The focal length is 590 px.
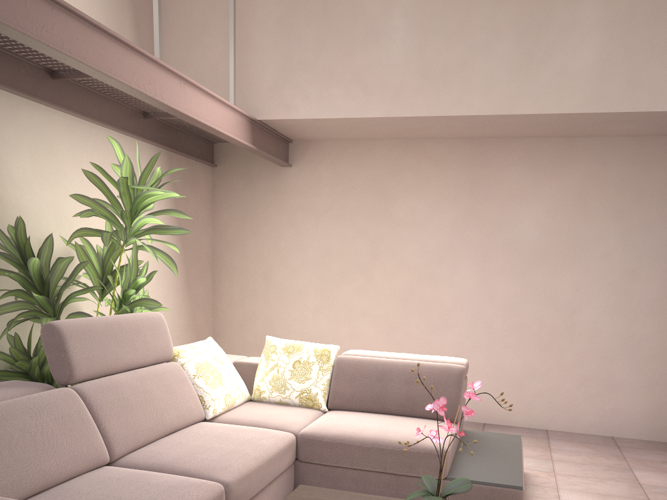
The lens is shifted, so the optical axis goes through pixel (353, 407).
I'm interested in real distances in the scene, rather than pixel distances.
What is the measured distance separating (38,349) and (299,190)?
8.84 ft

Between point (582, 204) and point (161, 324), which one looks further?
point (582, 204)

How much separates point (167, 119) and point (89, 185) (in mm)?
991

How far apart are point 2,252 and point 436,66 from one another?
2892 millimetres

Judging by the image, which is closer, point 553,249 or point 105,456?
point 105,456

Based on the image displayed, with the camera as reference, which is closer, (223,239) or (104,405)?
(104,405)

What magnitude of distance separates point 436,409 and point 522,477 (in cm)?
134

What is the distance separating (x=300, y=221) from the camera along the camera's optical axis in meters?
5.04

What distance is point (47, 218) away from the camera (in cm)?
342

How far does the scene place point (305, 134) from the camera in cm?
467

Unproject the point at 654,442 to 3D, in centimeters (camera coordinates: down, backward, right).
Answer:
(27, -461, 235)

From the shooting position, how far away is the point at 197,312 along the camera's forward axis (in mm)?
5137

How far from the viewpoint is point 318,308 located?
5152 millimetres

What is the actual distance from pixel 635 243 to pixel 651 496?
2030 millimetres

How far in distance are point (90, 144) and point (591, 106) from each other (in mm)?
3145

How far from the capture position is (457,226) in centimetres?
471

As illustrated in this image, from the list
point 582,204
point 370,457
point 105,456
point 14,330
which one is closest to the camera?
point 105,456

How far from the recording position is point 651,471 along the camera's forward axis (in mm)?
3887

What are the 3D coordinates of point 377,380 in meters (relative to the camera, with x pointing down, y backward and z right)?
(-0.16, -3.48, 0.14)

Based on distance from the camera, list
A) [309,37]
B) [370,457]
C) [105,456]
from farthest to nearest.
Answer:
[309,37] > [370,457] > [105,456]

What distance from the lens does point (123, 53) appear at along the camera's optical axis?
9.39 feet

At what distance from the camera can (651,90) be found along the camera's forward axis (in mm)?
3605

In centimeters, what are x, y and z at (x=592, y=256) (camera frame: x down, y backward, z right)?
(-115, -450, 182)
